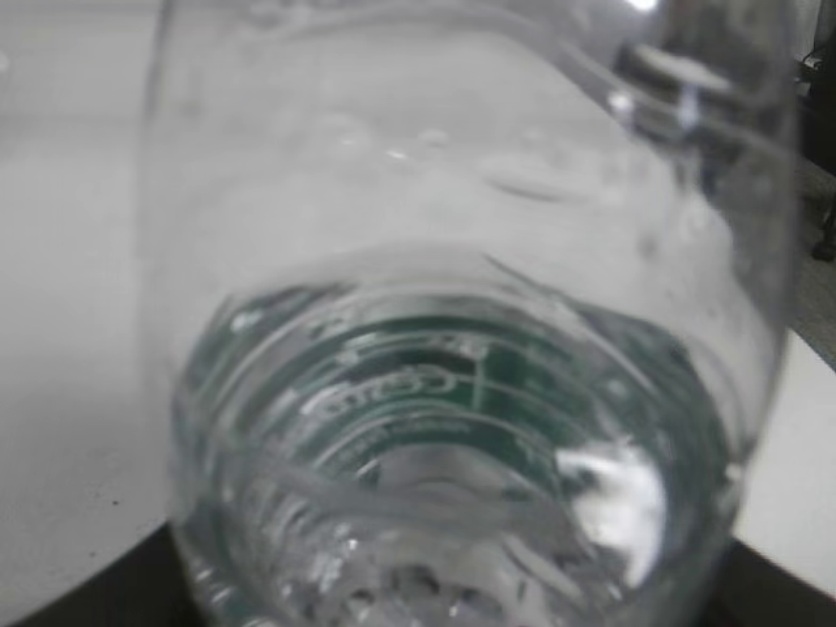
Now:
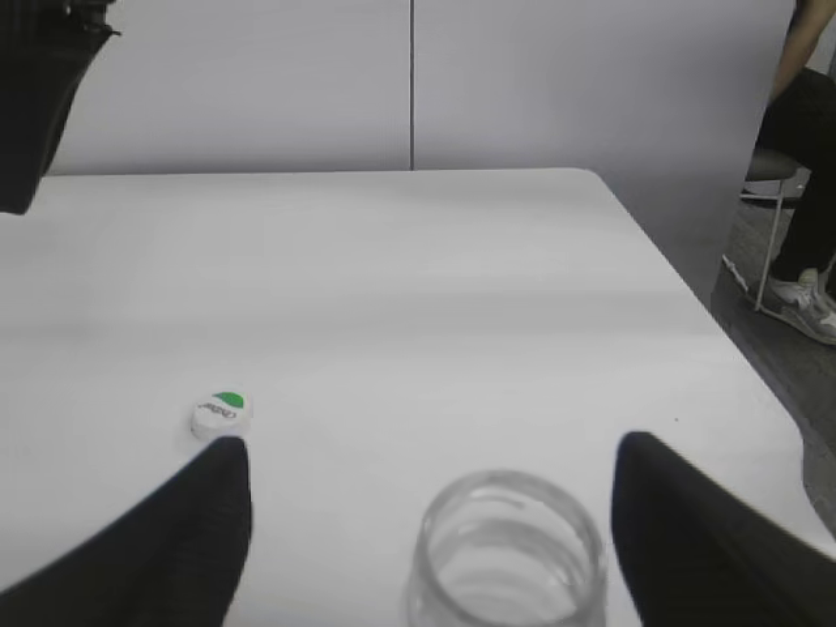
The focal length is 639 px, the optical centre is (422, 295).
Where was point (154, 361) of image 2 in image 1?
out of view
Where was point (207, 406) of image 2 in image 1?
out of view
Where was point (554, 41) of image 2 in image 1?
out of view
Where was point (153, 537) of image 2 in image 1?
on the gripper
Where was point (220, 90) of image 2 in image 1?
out of view
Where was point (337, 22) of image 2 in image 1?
out of view
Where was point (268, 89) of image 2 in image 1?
out of view
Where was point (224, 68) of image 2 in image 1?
out of view
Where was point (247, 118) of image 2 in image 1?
out of view
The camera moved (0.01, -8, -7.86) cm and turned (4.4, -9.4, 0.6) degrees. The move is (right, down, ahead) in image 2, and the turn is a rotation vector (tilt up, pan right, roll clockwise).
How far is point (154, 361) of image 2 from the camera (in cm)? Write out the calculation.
Same point in image 1: out of view, so can't triangulate
Depth by eye ~ 37.2 cm
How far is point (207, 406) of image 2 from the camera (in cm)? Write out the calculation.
Same point in image 1: out of view, so can't triangulate
Depth by eye ~ 32.8 cm
